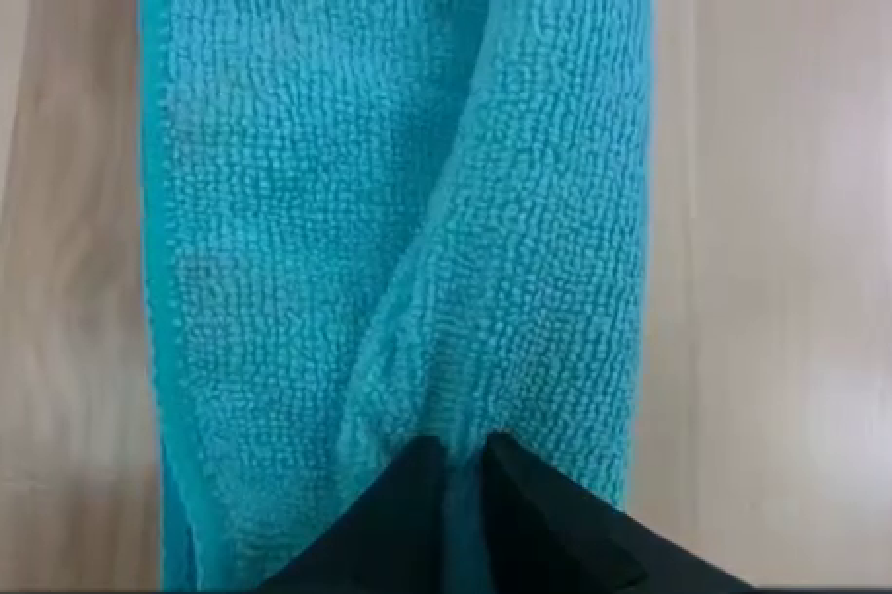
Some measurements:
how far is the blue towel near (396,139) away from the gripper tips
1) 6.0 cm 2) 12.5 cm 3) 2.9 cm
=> 1) 6.0 cm
